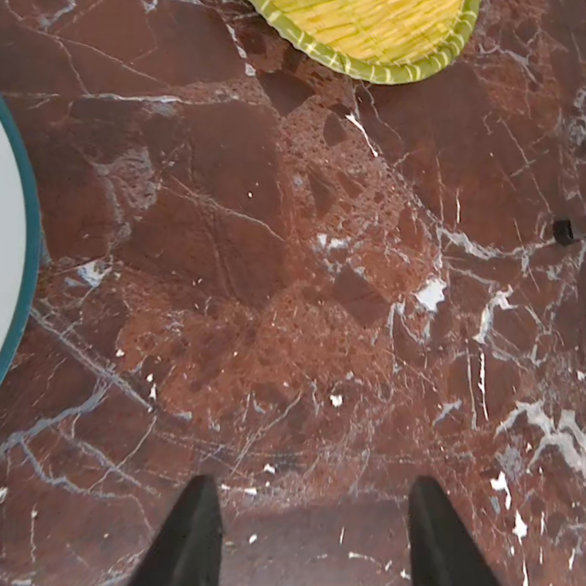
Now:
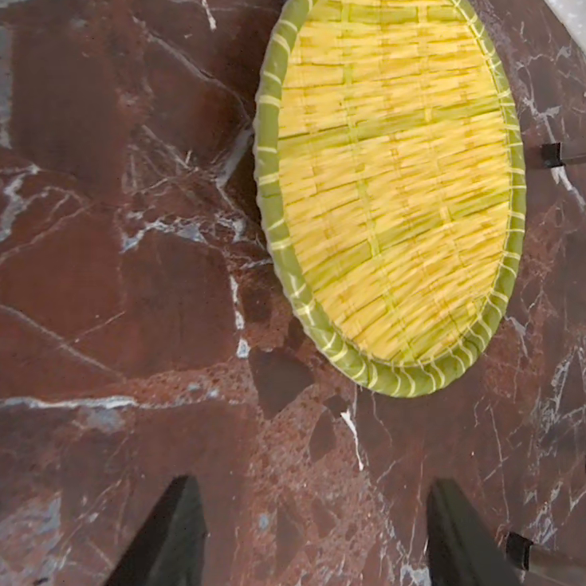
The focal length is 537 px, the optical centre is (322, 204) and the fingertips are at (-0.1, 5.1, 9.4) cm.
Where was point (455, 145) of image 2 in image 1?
out of view
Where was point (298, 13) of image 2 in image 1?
out of view
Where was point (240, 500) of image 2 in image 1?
[275, 165]
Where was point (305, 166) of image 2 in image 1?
out of view
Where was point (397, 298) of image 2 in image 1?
[367, 24]
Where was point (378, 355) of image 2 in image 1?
[353, 56]
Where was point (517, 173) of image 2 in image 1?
out of view
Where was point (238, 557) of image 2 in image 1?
[284, 201]
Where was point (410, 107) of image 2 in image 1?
out of view
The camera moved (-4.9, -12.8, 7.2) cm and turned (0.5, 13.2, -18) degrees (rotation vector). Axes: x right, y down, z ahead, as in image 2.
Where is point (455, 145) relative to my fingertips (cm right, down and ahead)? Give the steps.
Match in image 1: out of view, so can't triangulate
Depth ≈ 27.3 cm
Right of the camera ≈ 6.8 cm
Down from the camera ≈ -2.8 cm
From the fingertips = (right, down, depth) − fingertips = (6.8, -2.8, 27.3) − (-0.1, 5.1, 9.4) = (6.9, -7.9, 17.9) cm
Between the fingers? no
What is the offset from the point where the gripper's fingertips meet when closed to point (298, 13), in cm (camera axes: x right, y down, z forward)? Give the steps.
Match in image 1: out of view, so can't triangulate
Depth ≈ 18.6 cm
Right of the camera ≈ -0.8 cm
Down from the camera ≈ -6.2 cm
From the fingertips = (right, down, depth) − fingertips = (-0.8, -6.2, 18.6) − (-0.1, 5.1, 9.4) = (-0.7, -11.3, 9.2) cm
Between the fingers? no
